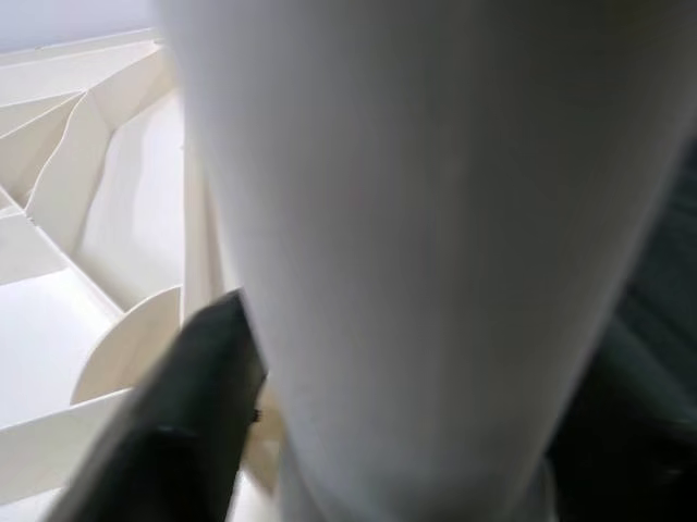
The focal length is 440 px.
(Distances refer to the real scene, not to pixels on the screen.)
### Between the point at x=300, y=250 and the point at x=663, y=63, what's the distance?
Approximately 0.057 metres.

### Between the point at x=488, y=136 and the point at x=225, y=338, what's the distance?
Approximately 0.047 metres.

### Between the point at x=565, y=230 and the point at x=362, y=14, what's the distance?
Approximately 0.034 metres.

### How far is the point at x=362, y=14 from me, looking through this camera?
Approximately 0.042 metres.

### How far from the camera would you say the point at x=488, y=136 is?
Approximately 0.043 metres.

### From this vantage point, how far off is the point at x=565, y=230?
Approximately 0.054 metres.

